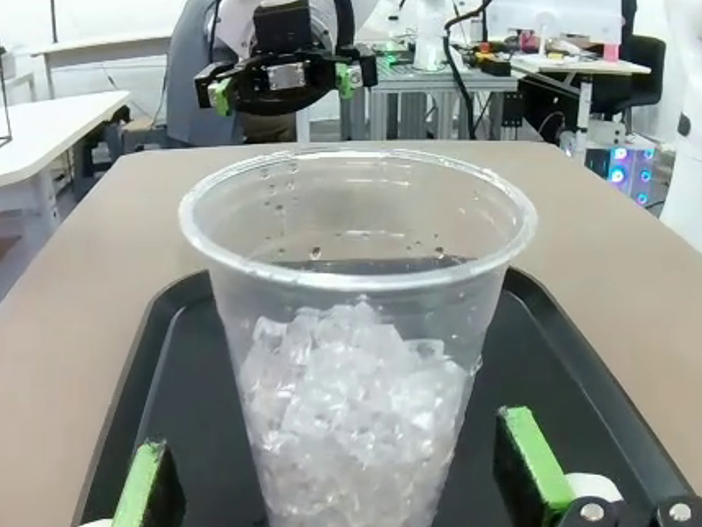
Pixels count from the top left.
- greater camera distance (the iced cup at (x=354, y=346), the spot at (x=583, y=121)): The spot at (x=583, y=121)
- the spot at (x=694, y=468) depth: 25.3 centimetres
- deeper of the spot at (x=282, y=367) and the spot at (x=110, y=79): The spot at (x=110, y=79)
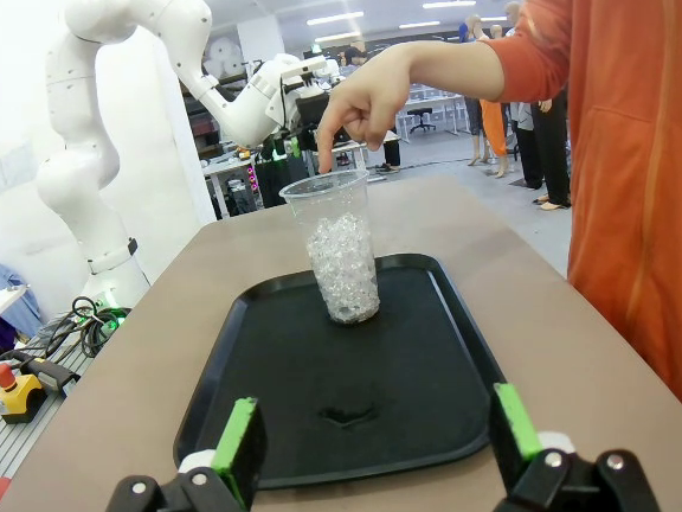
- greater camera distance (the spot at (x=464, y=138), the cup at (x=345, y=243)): The spot at (x=464, y=138)
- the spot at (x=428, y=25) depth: 514.0 centimetres
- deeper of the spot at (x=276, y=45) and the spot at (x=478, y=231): The spot at (x=276, y=45)
